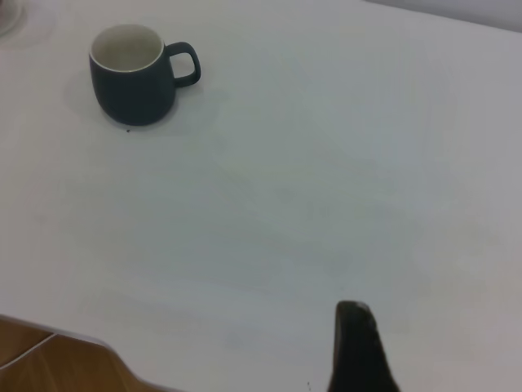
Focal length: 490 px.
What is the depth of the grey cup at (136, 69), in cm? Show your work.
True size ≈ 10.6 cm
Edges: (101, 107), (163, 42)
Apparent size = √((163 - 101)² + (107 - 42)²) = 90 px
Distance = focal length · true size / apparent size = 490 · 10.6 / 90 = 57.7 cm
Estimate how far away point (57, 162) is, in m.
0.564
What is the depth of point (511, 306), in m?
0.496
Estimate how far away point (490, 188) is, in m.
0.568
